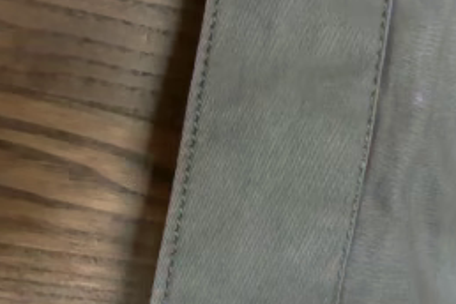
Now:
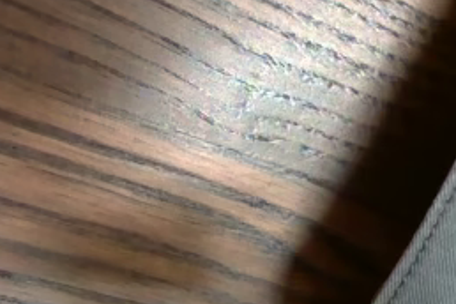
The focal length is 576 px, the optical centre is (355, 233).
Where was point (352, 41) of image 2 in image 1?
out of view
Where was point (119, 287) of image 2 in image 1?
out of view
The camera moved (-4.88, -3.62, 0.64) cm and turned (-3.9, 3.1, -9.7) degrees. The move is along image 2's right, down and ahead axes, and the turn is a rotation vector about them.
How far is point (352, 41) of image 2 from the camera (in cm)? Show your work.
Match in image 1: out of view, so can't triangulate
Depth by eye: about 11.2 cm
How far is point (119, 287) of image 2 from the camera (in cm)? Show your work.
Match in image 1: out of view, so can't triangulate
Depth by eye: about 11.0 cm
